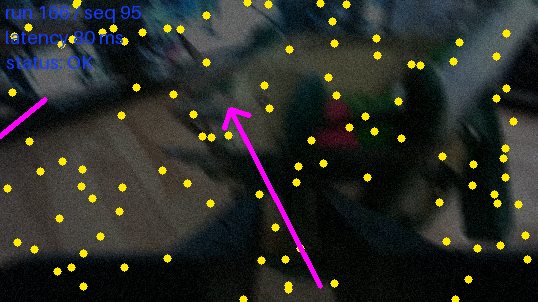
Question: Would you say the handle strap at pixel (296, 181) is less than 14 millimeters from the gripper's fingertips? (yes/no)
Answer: no

